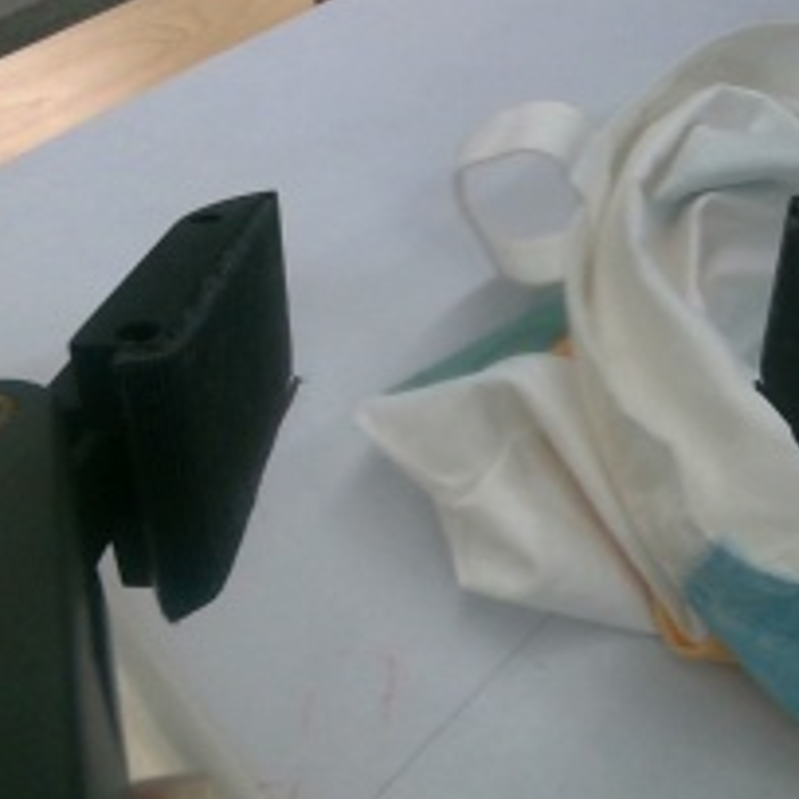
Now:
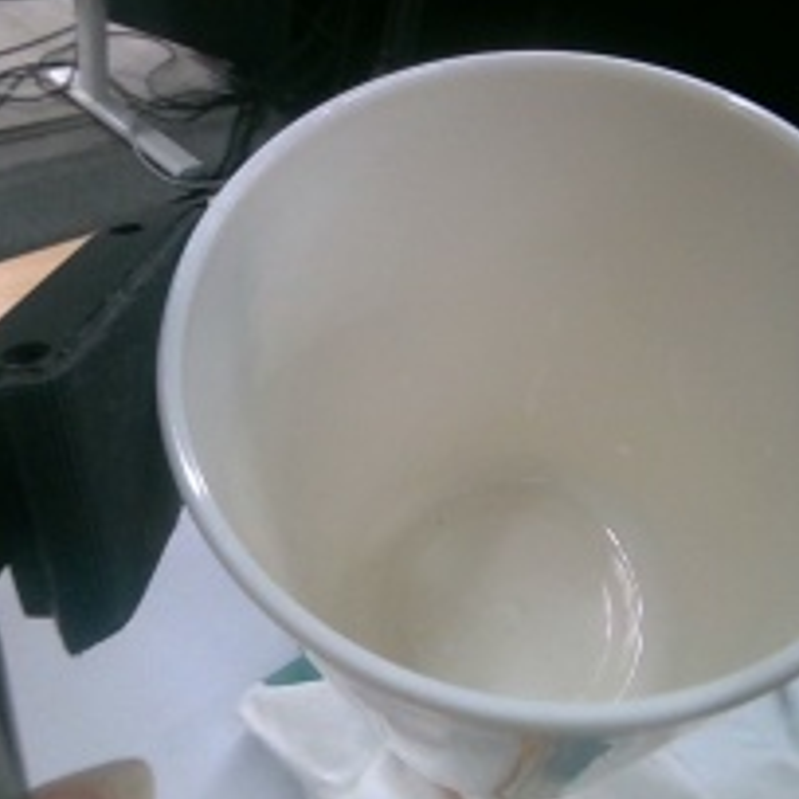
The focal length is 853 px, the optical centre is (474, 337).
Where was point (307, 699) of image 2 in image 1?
[420, 406]
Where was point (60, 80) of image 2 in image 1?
out of view
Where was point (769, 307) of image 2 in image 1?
out of view
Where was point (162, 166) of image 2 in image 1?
out of view
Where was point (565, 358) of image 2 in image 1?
out of view
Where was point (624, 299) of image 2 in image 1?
out of view
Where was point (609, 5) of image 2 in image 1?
out of view
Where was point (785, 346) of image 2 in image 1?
out of view
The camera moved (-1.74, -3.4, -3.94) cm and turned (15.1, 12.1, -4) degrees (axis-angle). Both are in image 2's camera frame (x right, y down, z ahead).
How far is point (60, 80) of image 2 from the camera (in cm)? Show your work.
Match in image 1: out of view, so can't triangulate
Depth: about 192.3 cm
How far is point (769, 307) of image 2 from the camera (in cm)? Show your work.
Match in image 1: out of view, so can't triangulate
Depth: about 11.1 cm
